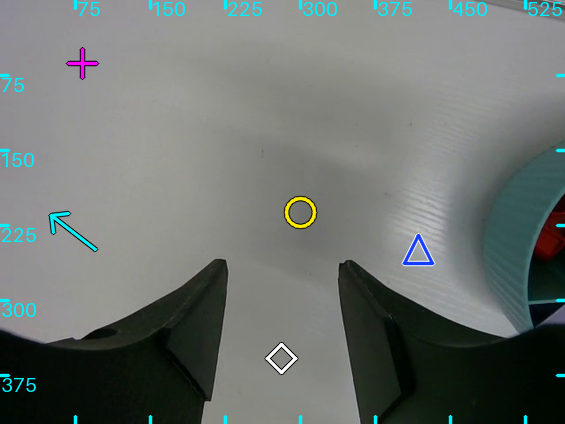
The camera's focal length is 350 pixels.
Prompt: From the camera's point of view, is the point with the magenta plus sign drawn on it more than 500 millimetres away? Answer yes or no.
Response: No

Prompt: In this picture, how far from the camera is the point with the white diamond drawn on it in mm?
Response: 296

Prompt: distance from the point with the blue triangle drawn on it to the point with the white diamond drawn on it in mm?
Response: 146

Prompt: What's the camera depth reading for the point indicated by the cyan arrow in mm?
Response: 334

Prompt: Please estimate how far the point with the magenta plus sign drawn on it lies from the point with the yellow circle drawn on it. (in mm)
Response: 235

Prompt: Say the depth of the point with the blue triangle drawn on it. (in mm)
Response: 258

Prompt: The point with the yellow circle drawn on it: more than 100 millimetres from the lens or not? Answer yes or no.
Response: Yes

